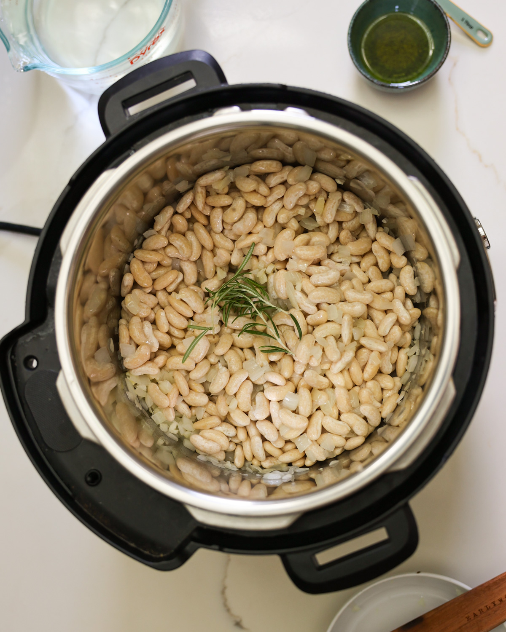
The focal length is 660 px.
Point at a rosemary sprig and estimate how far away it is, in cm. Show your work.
Location: (247, 306)
Edges: (211, 290), (300, 338)
Size in the image = sqrt((300 - 211)^2 + (338 - 290)^2) = 101 px
Actual size ≈ 7.0 cm
Depth = focal length * actual size / size in the image = 660 * 7.0 / 101 = 45.7 cm
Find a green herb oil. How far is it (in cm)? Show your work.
Location: (396, 47)
Edges: (369, 69), (426, 25)
Size in the image = sqrt((426 - 369)^2 + (69 - 25)^2) = 72 px
Actual size ≈ 5.5 cm
Depth = focal length * actual size / size in the image = 660 * 5.5 / 72 = 50.4 cm
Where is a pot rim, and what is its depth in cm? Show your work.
Location: (431, 394)
Edges: (74, 213), (444, 409)
Size in the image = sqrt((444 - 74)^2 + (409 - 213)^2) = 419 px
Actual size ≈ 24.3 cm
Depth = focal length * actual size / size in the image = 660 * 24.3 / 419 = 38.3 cm
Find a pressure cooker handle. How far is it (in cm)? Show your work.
Location: (356, 560)
Edges: (293, 581), (417, 532)
Size in the image = sqrt((417 - 293)^2 + (581 - 532)^2) = 133 px
Actual size ≈ 7.7 cm
Depth = focal length * actual size / size in the image = 660 * 7.7 / 133 = 38.2 cm
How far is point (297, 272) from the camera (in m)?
0.463
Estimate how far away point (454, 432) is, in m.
0.393
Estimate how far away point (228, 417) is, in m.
0.465
